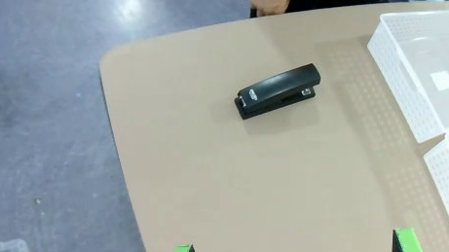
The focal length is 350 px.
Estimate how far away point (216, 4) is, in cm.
169.6
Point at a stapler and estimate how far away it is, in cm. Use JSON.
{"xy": [277, 90], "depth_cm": 45.8}
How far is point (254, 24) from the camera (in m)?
0.547
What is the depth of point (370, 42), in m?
0.569
